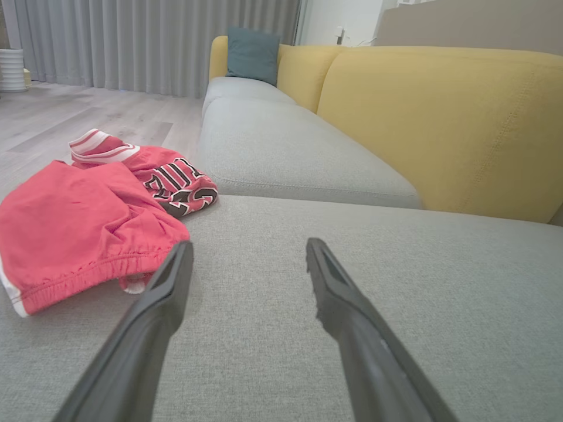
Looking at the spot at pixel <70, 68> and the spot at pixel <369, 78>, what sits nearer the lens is the spot at pixel <369, 78>.
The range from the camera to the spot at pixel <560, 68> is 609 millimeters.
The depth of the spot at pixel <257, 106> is 1259 millimeters.
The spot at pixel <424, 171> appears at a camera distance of 807 millimeters.
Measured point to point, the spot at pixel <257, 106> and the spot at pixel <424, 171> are 746 millimeters apart.
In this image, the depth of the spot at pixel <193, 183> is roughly 379 millimeters.
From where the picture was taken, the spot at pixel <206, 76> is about 3380 millimeters away.
